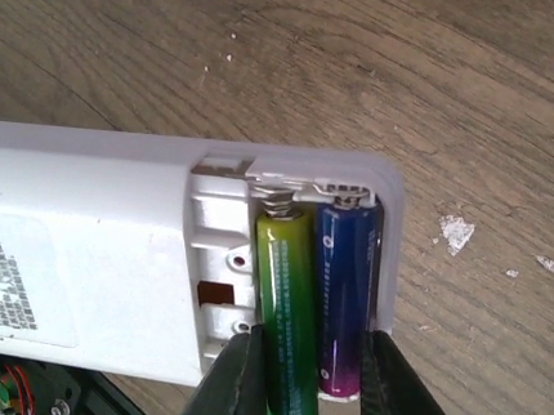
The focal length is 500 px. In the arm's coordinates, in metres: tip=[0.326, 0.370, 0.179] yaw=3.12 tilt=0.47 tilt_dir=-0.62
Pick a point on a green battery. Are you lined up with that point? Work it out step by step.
Green battery: pixel (286, 309)
Going straight down, the gripper lands at: (334, 361)
Offset right in the picture ≈ -0.006 m
Offset up in the picture ≈ 0.012 m
Picture right, in the arm's axes = (cos(yaw), sin(yaw)) = (cos(3.12), sin(3.12)) = (-1.000, 0.022)
Picture up, in the arm's axes = (-sin(yaw), cos(yaw)) = (-0.022, -1.000)
Move = offset right × picture right + offset up × picture up = -0.006 × (-1.000, 0.022) + 0.012 × (-0.022, -1.000) = (0.006, -0.012) m
New position = tip + move = (0.326, 0.370) + (0.006, -0.012) = (0.332, 0.358) m
Distance to move = √(0.006² + (-0.012)²) = 0.013 m
Lined up (within 0.02 m)? 0.013 < 0.02, so yes
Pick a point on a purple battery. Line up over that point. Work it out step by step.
Purple battery: pixel (344, 297)
Going straight down, the gripper lands at: (334, 361)
Offset right in the picture ≈ 0.004 m
Offset up in the picture ≈ 0.014 m
Picture right, in the arm's axes = (cos(yaw), sin(yaw)) = (cos(3.12), sin(3.12)) = (-1.000, 0.022)
Picture up, in the arm's axes = (-sin(yaw), cos(yaw)) = (-0.022, -1.000)
Move = offset right × picture right + offset up × picture up = 0.004 × (-1.000, 0.022) + 0.014 × (-0.022, -1.000) = (-0.004, -0.014) m
New position = tip + move = (0.326, 0.370) + (-0.004, -0.014) = (0.322, 0.356) m
Distance to move = √((-0.004)² + (-0.014)²) = 0.015 m
Lined up already (within 0.02 m)? 0.015 < 0.02, so yes
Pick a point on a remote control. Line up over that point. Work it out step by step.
Remote control: pixel (71, 245)
Going straight down, the gripper lands at: (334, 361)
Offset right in the picture ≈ -0.044 m
Offset up in the picture ≈ 0.023 m
Picture right, in the arm's axes = (cos(yaw), sin(yaw)) = (cos(3.12), sin(3.12)) = (-1.000, 0.022)
Picture up, in the arm's axes = (-sin(yaw), cos(yaw)) = (-0.022, -1.000)
Move = offset right × picture right + offset up × picture up = -0.044 × (-1.000, 0.022) + 0.023 × (-0.022, -1.000) = (0.043, -0.024) m
New position = tip + move = (0.326, 0.370) + (0.043, -0.024) = (0.369, 0.346) m
Distance to move = √(0.043² + (-0.024)²) = 0.049 m
Lined up already (within 0.02 m)? 0.049 ≥ 0.02, so no
